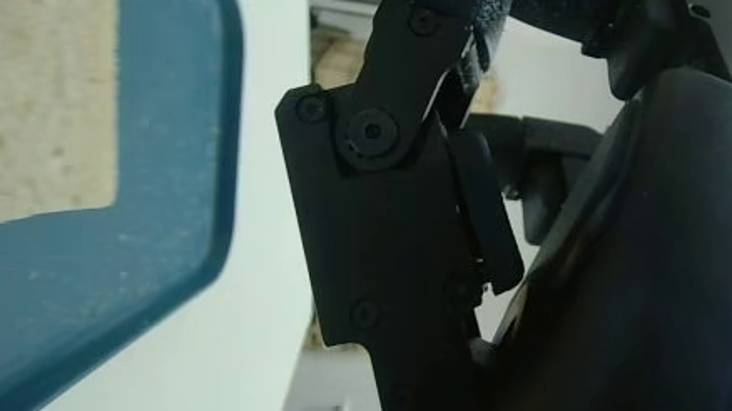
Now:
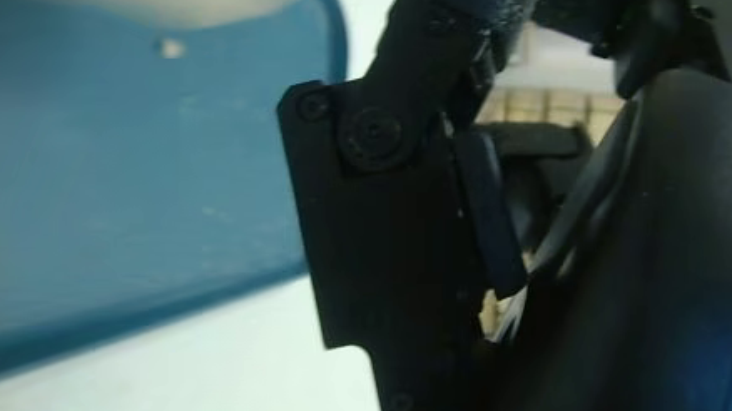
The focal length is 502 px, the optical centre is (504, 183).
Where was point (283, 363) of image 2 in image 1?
[186, 370]
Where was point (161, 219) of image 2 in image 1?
[83, 255]
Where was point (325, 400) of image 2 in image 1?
[221, 397]
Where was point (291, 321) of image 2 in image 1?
[192, 328]
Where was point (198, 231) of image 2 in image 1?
[114, 260]
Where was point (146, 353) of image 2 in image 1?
[74, 388]
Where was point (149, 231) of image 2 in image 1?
[74, 269]
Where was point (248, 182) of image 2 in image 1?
[155, 201]
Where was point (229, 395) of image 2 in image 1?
out of view
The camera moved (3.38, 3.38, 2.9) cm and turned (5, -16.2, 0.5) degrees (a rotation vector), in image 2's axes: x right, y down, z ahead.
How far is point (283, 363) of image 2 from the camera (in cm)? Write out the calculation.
Match in image 1: (186, 370)
Lens distortion: small
With the camera's turn undone = (186, 370) rotated by (-5, 16.2, -0.5) degrees = (353, 397)
Disparity in x = 353 − 283 = 70 px
Pixels from centre = 353 − 504 = -151 px
Depth = (focal length × move right − pixels from centre × move ahead) ÷ disparity = (502 × 3.38 − (-151) × 2.9) ÷ 70 = (1696.76 − (-437.9)) ÷ 70 = 2134.66 ÷ 70 = 30.5 cm
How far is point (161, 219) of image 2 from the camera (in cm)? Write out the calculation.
Match in image 1: (83, 255)
Lens distortion: small
With the camera's turn undone = (83, 255) rotated by (-5, 16.2, -0.5) degrees = (279, 288)
Disparity in x = 279 − 161 = 118 px
Pixels from centre = 279 − 504 = -225 px
Depth = (focal length × move right − pixels from centre × move ahead) ÷ disparity = (502 × 3.38 − (-225) × 2.9) ÷ 118 = (1696.76 − (-652.5)) ÷ 118 = 2349.26 ÷ 118 = 19.9 cm
